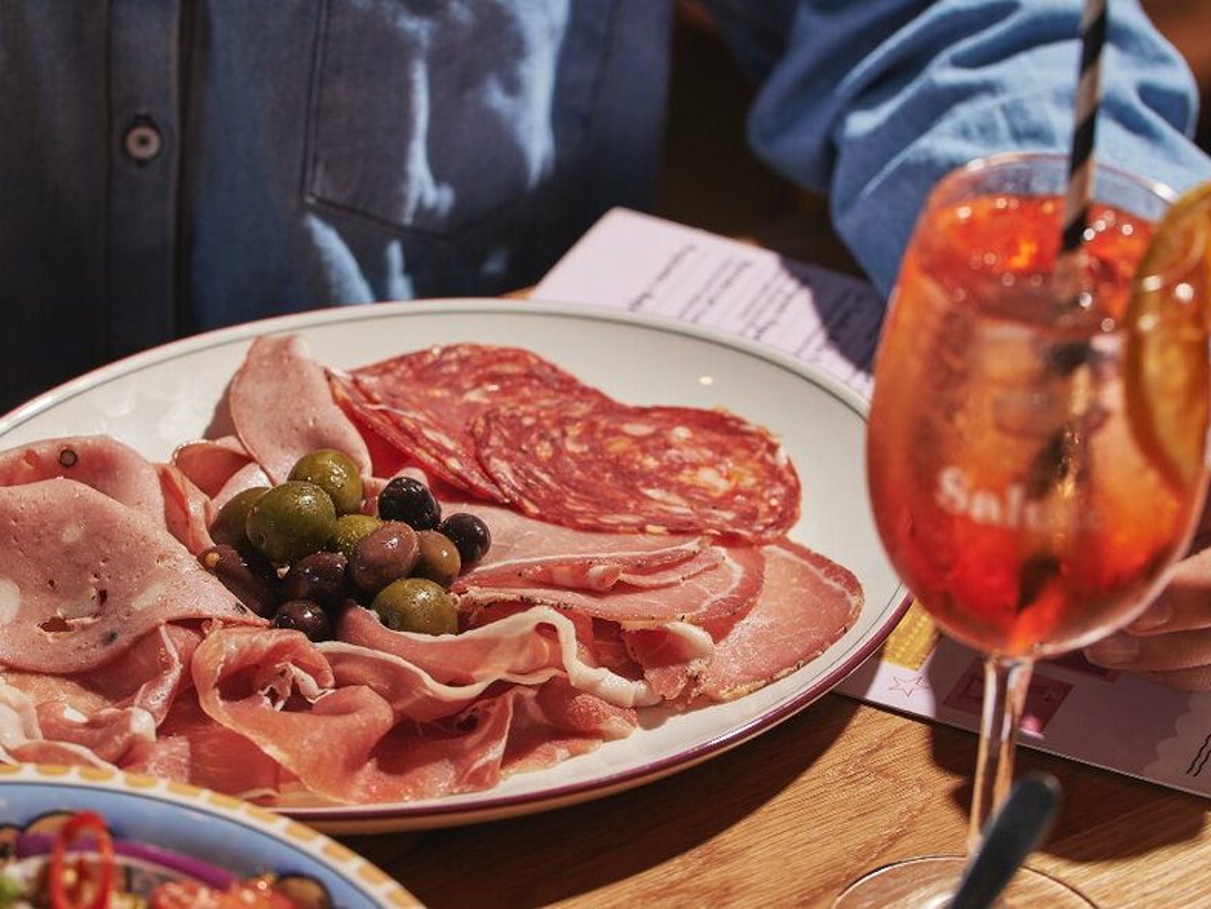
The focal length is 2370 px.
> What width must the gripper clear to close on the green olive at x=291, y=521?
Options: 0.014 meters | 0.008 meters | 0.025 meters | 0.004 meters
0.025 meters
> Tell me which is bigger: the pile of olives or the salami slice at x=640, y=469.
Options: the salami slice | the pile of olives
the salami slice
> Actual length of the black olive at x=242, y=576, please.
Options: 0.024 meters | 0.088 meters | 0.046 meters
0.024 meters
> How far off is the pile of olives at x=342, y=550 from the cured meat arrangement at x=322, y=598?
0.018 meters
